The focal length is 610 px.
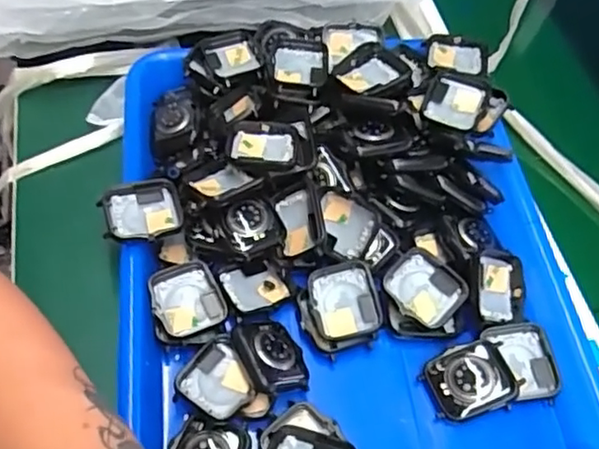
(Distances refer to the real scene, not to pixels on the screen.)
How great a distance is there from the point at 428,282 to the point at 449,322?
2.6 cm

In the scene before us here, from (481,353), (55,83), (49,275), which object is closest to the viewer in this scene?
(481,353)

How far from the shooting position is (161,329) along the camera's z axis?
1.080 ft

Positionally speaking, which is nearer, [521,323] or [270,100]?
[521,323]

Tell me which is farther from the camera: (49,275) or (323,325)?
(49,275)

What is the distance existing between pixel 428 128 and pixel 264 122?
0.105 m

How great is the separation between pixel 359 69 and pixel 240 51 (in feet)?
0.282

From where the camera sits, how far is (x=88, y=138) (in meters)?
0.416

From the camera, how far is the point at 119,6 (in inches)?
16.52

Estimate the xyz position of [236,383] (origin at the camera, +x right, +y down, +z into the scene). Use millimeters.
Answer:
(-35, 87, 323)

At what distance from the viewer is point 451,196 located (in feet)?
1.258

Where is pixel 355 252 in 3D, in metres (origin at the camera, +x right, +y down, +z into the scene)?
(0.032, 0.017, 0.360)

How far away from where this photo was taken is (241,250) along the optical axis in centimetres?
34.7

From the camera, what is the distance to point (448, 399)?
0.327 m

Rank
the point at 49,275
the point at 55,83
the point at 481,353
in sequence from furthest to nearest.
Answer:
the point at 55,83
the point at 49,275
the point at 481,353

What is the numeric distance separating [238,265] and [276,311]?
3.6cm

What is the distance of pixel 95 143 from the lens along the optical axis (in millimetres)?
420

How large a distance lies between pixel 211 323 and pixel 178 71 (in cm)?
19.5

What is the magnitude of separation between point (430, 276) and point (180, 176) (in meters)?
0.160

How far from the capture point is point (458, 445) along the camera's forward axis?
324 millimetres

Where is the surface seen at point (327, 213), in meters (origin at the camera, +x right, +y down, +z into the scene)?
(0.016, -0.006, 0.370)

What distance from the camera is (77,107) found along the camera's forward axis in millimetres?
469

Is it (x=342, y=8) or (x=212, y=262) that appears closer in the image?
(x=212, y=262)
